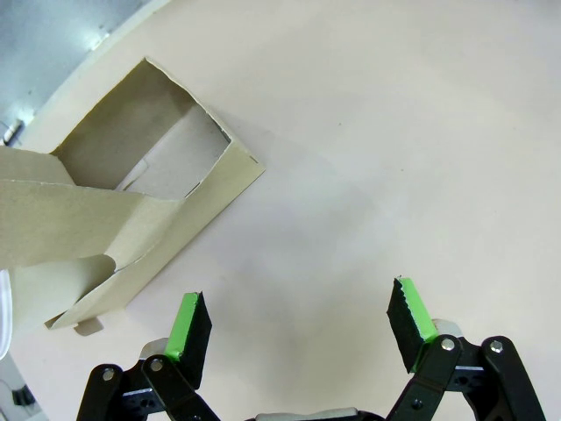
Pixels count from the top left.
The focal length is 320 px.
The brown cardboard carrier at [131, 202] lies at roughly 13.5 cm from the camera.
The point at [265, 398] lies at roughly 23.4 cm from the camera.
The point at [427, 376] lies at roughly 7.4 cm from the camera.
